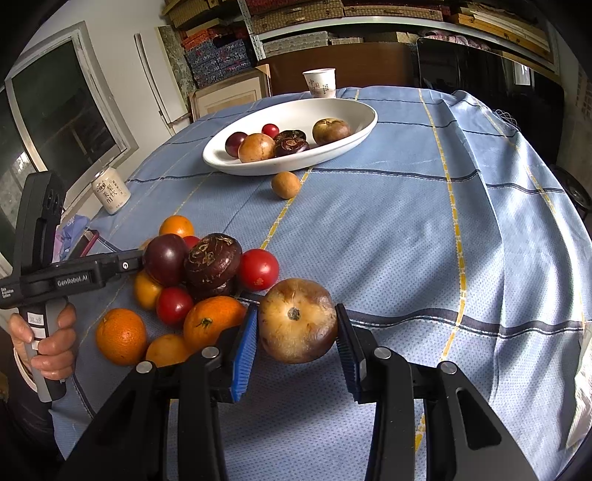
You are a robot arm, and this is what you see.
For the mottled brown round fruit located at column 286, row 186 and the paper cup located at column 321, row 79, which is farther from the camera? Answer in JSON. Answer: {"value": "paper cup"}
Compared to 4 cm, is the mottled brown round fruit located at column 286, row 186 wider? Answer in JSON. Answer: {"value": false}
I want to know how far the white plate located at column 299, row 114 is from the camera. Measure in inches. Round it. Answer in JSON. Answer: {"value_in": 14}
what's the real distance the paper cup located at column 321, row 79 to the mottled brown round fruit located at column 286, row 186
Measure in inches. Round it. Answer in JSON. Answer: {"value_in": 14}
